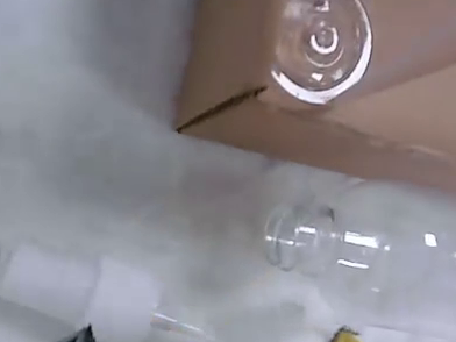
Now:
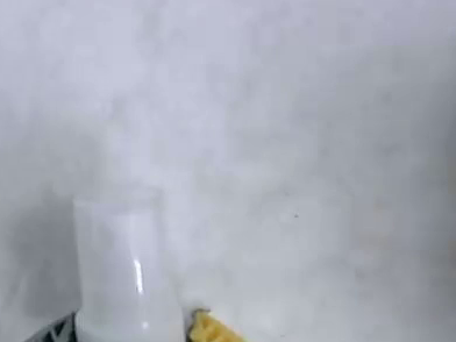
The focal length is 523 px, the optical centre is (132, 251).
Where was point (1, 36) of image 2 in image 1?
out of view
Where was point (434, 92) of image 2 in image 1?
out of view
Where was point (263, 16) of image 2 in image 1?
out of view
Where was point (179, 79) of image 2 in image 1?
out of view
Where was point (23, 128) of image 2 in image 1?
out of view
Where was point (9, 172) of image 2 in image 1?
out of view
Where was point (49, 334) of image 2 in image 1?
on the gripper
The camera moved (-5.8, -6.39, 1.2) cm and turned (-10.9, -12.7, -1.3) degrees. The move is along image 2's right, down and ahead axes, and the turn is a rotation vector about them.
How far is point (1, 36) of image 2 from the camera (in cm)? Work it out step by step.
Match in image 1: out of view, so can't triangulate
Depth ≈ 11.7 cm
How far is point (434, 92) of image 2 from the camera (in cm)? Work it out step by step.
Match in image 1: out of view, so can't triangulate
Depth ≈ 12.2 cm
